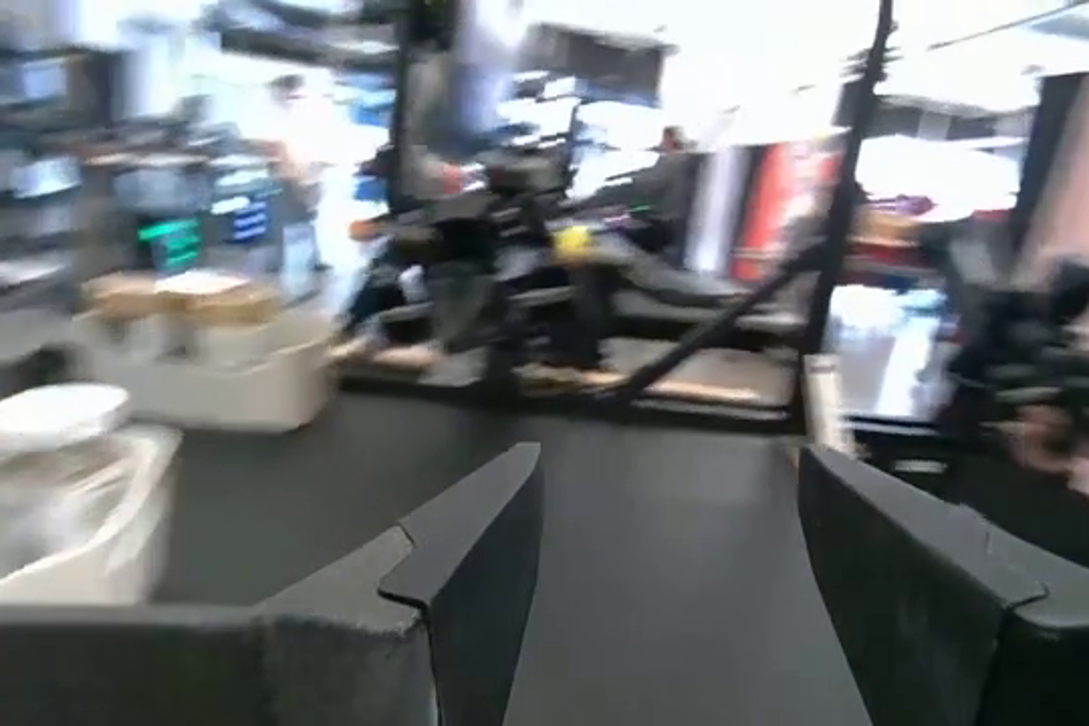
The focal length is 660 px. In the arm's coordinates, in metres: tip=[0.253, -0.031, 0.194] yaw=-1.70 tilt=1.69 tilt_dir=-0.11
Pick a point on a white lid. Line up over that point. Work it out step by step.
White lid: pixel (51, 416)
Going straight down, the gripper lands: below the image
Offset right in the image ≈ -0.263 m
Offset up in the image ≈ 0.186 m
Image right, in the arm's axes = (cos(yaw), sin(yaw)) = (cos(-1.70), sin(-1.70)) = (-0.129, -0.992)
Image up, in the arm's axes = (-sin(yaw), cos(yaw)) = (0.992, -0.129)
Move = offset right · image right + offset up · image up = -0.263 · (-0.129, -0.992) + 0.186 · (0.992, -0.129) = (0.218, 0.237) m
New position = tip + move = (0.253, -0.031) + (0.218, 0.237) = (0.471, 0.206) m
Length of the move = √(0.218² + 0.237²) = 0.322 m
Lined up to begin with (within 0.02 m)? 0.322 ≥ 0.02, so no
